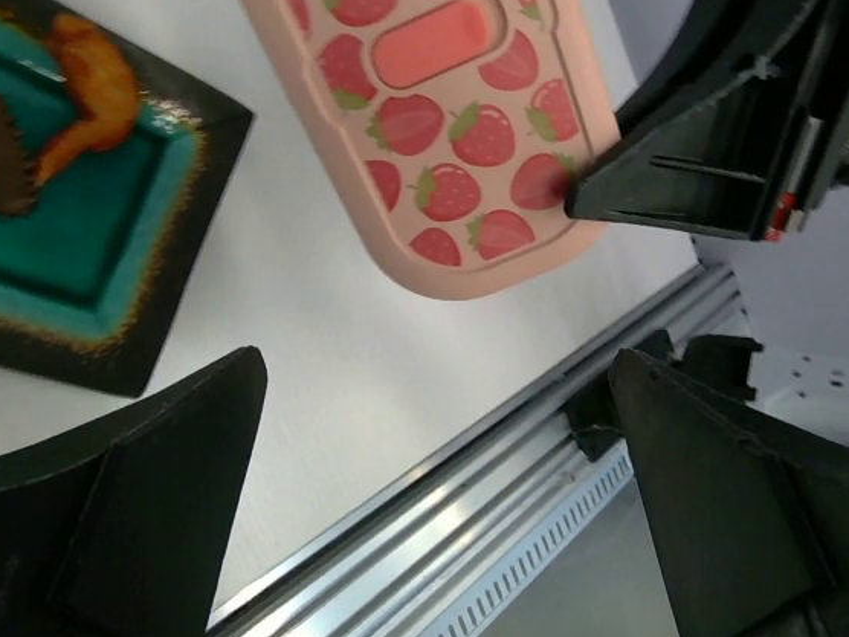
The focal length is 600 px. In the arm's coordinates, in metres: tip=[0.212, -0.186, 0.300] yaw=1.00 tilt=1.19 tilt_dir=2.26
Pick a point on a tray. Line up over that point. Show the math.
Tray: at (425, 35)
Spot straight below the gripper: (162, 387)
Gap right in the image ≈ 0.009 m
Gap up in the image ≈ 0.107 m
Image right, in the arm's axes = (cos(yaw), sin(yaw)) = (cos(1.00), sin(1.00)) = (0.540, 0.841)
Image up, in the arm's axes = (-sin(yaw), cos(yaw)) = (-0.841, 0.540)
Move = gap right × image right + gap up × image up = 0.009 × (0.540, 0.841) + 0.107 × (-0.841, 0.540) = (-0.085, 0.065) m
Target = tip + move = (0.212, -0.186) + (-0.085, 0.065) = (0.127, -0.121) m
Distance to move = √((-0.085)² + 0.065²) = 0.107 m
Lined up before the move (within 0.02 m)? 0.107 ≥ 0.02, so no
